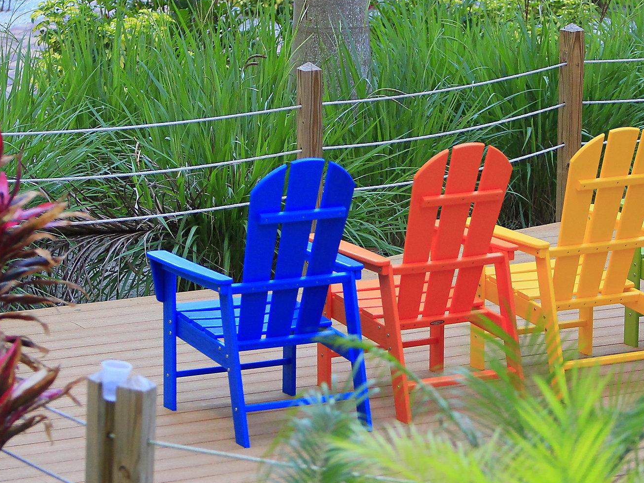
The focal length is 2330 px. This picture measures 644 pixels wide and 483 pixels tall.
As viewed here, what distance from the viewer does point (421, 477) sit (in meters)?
4.04

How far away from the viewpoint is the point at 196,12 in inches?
648

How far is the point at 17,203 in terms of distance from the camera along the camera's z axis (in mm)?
5719

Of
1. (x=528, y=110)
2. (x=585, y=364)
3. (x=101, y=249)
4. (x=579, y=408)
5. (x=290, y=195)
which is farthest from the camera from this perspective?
(x=528, y=110)

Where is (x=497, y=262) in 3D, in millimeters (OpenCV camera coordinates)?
(626, 75, 8335)

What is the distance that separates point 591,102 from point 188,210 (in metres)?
2.72

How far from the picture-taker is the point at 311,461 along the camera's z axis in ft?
14.4

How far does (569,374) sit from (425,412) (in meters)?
0.85

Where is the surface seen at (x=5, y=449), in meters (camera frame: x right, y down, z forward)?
(-1.02, 0.67, 7.53)

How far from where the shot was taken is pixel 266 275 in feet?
25.5

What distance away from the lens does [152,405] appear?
493 centimetres

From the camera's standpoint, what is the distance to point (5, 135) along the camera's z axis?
10.9m

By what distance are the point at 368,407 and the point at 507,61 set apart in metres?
5.97

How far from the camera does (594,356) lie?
30.9 feet

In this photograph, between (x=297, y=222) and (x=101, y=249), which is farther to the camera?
(x=101, y=249)

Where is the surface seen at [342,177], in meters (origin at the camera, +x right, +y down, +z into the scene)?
(0.07, -0.21, 7.80)

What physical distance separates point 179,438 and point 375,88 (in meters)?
5.50

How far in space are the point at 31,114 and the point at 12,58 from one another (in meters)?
6.60

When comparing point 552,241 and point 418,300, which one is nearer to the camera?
point 418,300

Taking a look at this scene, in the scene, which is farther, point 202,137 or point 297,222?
point 202,137

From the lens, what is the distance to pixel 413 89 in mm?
13363

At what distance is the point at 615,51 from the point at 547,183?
124 cm

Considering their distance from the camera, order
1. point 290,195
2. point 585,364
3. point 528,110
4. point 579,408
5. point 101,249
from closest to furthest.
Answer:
1. point 579,408
2. point 585,364
3. point 290,195
4. point 101,249
5. point 528,110
